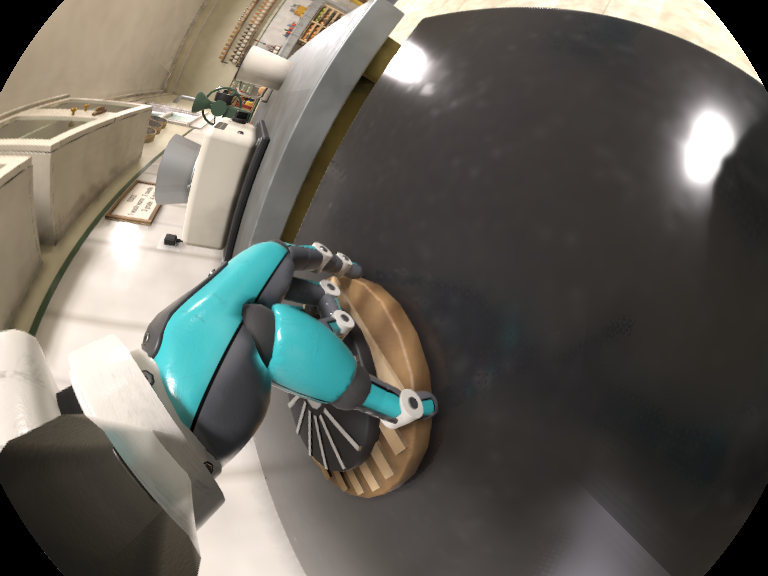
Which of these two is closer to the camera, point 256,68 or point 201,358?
point 201,358

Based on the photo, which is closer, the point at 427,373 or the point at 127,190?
the point at 427,373

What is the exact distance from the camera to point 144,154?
0.861 metres

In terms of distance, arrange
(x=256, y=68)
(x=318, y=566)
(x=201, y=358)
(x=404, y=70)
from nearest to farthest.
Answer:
(x=201, y=358), (x=404, y=70), (x=318, y=566), (x=256, y=68)

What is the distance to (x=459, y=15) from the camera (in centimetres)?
10.4

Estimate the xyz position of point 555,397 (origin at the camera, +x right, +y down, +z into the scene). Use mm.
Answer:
(54, 35, 65)

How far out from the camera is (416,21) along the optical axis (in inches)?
59.73

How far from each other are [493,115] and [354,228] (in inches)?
4.17

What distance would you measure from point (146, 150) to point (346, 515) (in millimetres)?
1832

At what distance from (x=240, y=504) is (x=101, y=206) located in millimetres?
1012

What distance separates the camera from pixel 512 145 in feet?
0.275

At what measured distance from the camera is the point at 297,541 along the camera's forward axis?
0.210 meters

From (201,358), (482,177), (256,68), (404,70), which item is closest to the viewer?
(201,358)

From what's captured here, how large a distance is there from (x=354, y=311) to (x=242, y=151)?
38.3cm

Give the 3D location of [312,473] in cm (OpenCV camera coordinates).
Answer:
(-6.2, 16.0, 17.9)

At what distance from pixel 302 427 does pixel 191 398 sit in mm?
138

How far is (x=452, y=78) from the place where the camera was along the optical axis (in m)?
0.109

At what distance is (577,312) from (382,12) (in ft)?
1.061

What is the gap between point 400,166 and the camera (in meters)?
0.135

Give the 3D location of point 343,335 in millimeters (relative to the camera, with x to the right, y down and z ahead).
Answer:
(-16, 19, 100)

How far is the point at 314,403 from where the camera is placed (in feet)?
0.440

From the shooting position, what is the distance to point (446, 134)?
0.363 ft

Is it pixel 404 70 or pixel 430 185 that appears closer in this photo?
pixel 430 185
